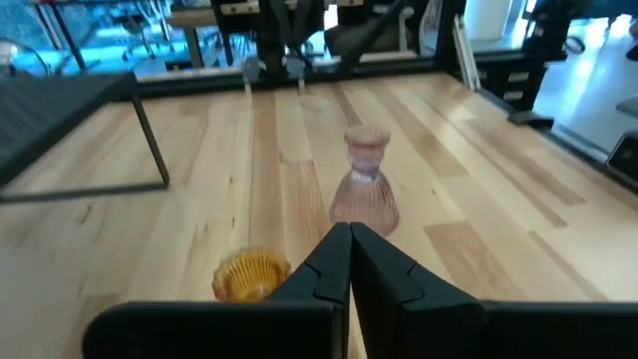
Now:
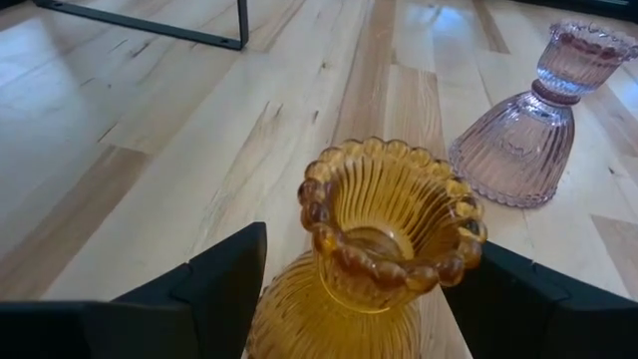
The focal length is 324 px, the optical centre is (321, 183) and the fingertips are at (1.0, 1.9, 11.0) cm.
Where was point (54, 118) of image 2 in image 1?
[34, 292]
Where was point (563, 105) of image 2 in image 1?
[373, 172]
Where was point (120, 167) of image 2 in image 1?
[101, 306]
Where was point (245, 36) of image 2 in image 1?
[166, 176]
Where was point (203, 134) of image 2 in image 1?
[157, 261]
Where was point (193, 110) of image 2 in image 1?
[143, 248]
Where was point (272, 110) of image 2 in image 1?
[201, 227]
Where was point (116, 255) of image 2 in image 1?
out of view
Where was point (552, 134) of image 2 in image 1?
[375, 188]
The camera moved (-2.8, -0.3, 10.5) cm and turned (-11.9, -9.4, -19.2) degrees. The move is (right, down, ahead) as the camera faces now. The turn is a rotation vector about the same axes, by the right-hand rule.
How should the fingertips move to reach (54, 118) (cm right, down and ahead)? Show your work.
In image 1: (34, 292)
Lens distortion: small
With the camera's turn undone = (34, 292) rotated by (11.9, 9.4, 19.2) degrees = (114, 136)
Disparity in x = 114 - 54 = 60 px
Pixels from centre = 114 - 321 = -207 px
Depth = (focal length * move right - pixels from centre * move ahead) / disparity = (324 * (-2.8) - (-207) * 10.5) / 60 = (-907.2 - (-2173.5)) / 60 = 1266.3 / 60 = 21.1 cm
Right of the camera: about -17.7 cm
Down from the camera: about -4.3 cm
Offset = (right, down, depth) - fingertips = (-17.7, -4.3, 21.1) - (1.0, 1.9, 11.0) = (-18.7, -6.2, 10.1) cm
Between the fingers? no
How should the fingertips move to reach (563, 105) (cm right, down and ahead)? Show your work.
In image 1: (373, 172)
Lens distortion: small
With the camera's turn undone = (373, 172) rotated by (11.9, 9.4, 19.2) degrees = (443, 131)
Disparity in x = 443 - 563 = -120 px
Pixels from centre = 443 - 321 = 122 px
Depth = (focal length * move right - pixels from centre * move ahead) / disparity = (324 * (-2.8) - 122 * 10.5) / (-120) = (-907.2 - 1281) / (-120) = -2188.2 / (-120) = 18.2 cm
Right of the camera: about 13.8 cm
Down from the camera: about -4.5 cm
Offset = (right, down, depth) - fingertips = (13.8, -4.5, 18.2) - (1.0, 1.9, 11.0) = (12.8, -6.4, 7.2) cm
Between the fingers? no
